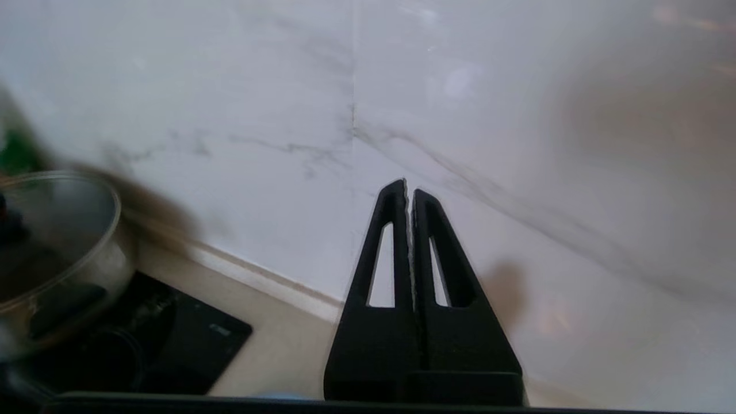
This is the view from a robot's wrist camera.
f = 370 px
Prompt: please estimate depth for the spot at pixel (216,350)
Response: 50.2 cm

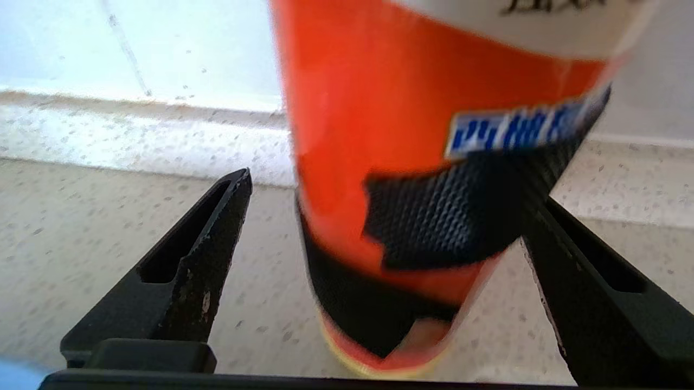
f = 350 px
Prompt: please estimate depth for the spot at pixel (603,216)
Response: 19.4 cm

